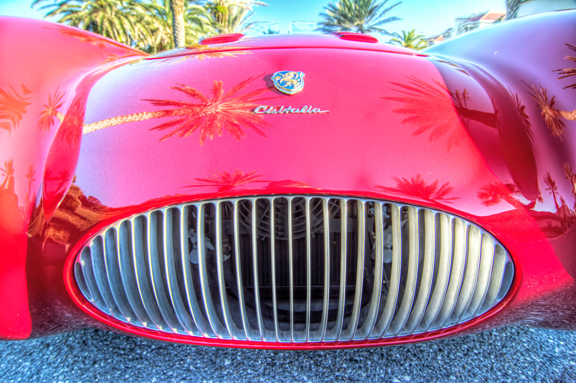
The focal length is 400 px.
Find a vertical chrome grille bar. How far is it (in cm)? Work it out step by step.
Pixel: (290, 263)
Edge pixels: (289, 197), (291, 341)
Apparent size = sqrt((291 - 289)^2 + (341 - 197)^2) = 144 px
Physical size: about 27.1 cm
Distance = focal length * physical size / apparent size = 400 * 27.1 / 144 = 75.3 cm
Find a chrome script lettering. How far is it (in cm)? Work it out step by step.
Pixel: (286, 110)
Edge pixels: (254, 110), (329, 110)
Apparent size = 329 - 254 = 75 px
Physical size: about 14.8 cm
Distance = focal length * physical size / apparent size = 400 * 14.8 / 75 = 78.9 cm
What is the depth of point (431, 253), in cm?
76.4
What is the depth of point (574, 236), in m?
0.735
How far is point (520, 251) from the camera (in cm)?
74.1
